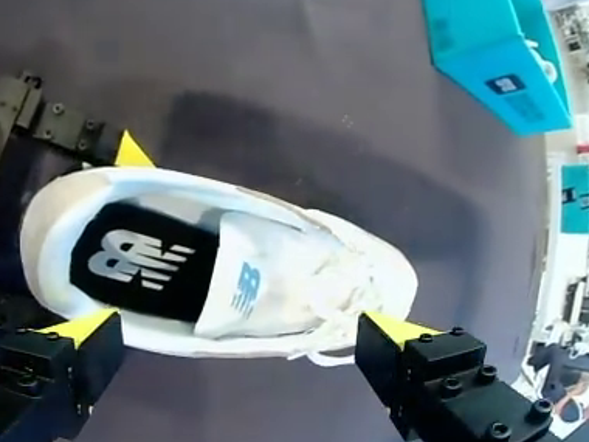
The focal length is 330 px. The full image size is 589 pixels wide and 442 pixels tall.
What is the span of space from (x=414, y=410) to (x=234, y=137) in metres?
0.212

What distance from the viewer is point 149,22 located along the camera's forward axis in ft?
0.629

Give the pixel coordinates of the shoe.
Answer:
[337, 264]

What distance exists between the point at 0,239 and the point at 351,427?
389mm

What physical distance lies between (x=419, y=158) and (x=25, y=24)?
0.402m

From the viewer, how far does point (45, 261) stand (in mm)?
80

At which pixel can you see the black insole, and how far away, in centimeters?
(134, 264), 16.4 centimeters

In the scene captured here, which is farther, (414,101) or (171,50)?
(414,101)

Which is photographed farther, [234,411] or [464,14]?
[464,14]

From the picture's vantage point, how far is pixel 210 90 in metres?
0.222

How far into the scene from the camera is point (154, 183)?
0.121m

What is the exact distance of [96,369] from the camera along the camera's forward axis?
0.079 metres

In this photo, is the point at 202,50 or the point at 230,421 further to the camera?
the point at 230,421

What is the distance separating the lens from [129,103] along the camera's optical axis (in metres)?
0.191

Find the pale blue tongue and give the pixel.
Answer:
(237,281)

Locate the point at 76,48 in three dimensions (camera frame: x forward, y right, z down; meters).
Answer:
(0.165, -0.147, -0.119)

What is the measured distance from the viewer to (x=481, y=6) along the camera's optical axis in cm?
29.6

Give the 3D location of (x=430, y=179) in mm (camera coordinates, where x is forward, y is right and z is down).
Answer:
(368, 164, -47)

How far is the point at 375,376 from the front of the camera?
3.88 inches

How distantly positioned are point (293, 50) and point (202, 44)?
0.084m
